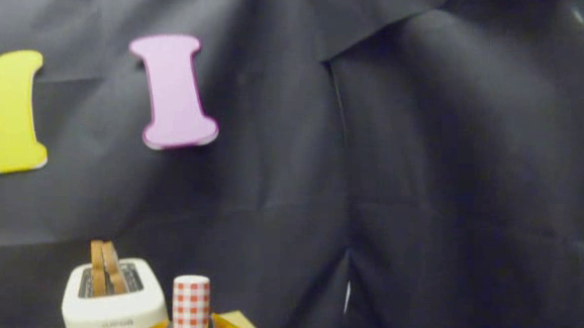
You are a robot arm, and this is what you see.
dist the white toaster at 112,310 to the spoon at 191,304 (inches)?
About 8.7 inches.

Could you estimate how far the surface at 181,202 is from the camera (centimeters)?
About 65.7 centimeters.

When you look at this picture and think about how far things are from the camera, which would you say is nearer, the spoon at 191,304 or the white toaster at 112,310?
The spoon.

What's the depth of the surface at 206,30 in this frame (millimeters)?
About 718 millimeters.

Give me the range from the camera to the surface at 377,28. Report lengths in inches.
About 26.7 inches.

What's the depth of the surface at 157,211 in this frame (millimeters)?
About 626 millimeters.

